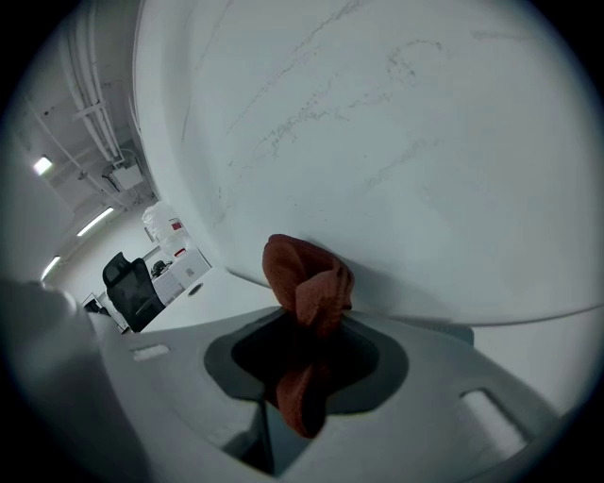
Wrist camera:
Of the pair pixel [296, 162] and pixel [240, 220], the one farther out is pixel [240, 220].
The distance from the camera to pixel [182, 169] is 25.6 cm.
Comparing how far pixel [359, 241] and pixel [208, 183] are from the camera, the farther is pixel [208, 183].
